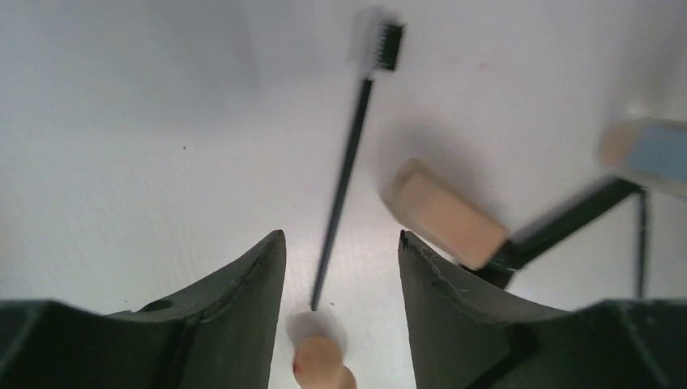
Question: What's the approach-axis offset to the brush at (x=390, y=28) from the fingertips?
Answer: 9.0 cm

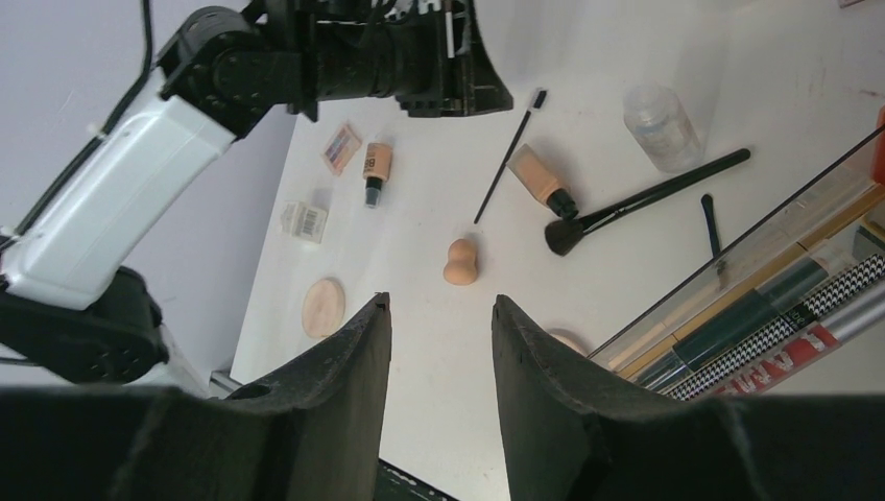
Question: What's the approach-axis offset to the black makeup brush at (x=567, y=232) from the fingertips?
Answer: 21.5 cm

